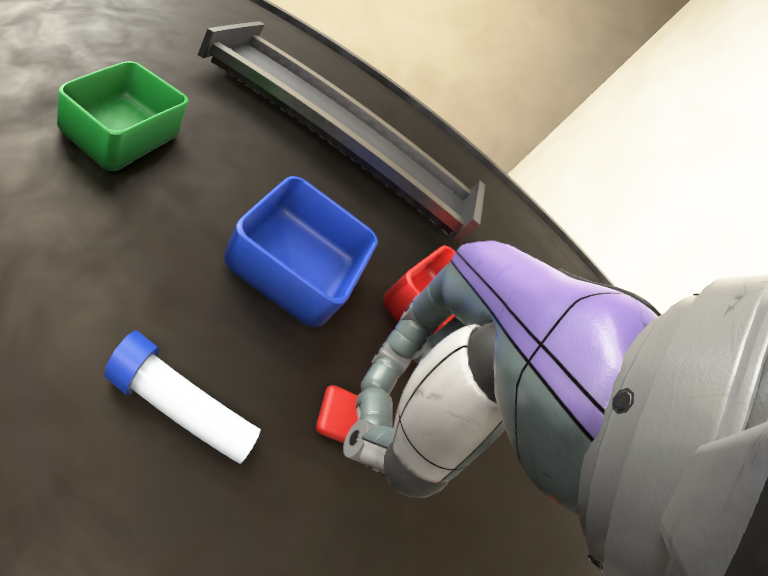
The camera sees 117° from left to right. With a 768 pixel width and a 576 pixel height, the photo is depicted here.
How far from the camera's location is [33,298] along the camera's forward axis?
0.428 ft

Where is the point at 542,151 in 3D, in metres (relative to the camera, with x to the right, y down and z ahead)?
(0.967, -0.833, 2.061)

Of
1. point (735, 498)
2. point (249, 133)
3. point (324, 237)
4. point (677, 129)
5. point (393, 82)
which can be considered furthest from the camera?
point (677, 129)

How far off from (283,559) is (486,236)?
1.266 feet

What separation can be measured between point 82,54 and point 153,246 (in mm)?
243

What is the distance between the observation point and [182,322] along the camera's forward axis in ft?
0.58

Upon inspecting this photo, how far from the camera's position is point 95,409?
12.9cm

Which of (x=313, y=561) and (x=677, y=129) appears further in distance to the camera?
(x=677, y=129)

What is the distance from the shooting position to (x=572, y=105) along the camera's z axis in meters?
2.58

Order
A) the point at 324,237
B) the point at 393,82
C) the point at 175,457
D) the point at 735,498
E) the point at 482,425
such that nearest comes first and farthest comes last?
the point at 735,498 < the point at 482,425 < the point at 175,457 < the point at 324,237 < the point at 393,82

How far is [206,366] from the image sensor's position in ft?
0.57

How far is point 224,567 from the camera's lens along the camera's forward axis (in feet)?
0.41

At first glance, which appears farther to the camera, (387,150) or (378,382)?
(387,150)

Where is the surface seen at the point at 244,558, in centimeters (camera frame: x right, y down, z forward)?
(-6.3, 12.2, 13.1)

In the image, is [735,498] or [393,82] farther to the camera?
[393,82]

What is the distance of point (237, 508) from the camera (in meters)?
0.14

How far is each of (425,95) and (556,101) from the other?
1.11 metres

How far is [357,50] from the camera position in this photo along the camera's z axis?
279.4 centimetres

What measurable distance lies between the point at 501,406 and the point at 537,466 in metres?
0.02

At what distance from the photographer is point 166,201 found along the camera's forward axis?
209 millimetres

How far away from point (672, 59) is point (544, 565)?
2.04 metres

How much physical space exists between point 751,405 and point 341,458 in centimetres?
19.1

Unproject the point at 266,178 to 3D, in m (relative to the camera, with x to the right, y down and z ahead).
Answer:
(-0.091, -0.084, 0.273)
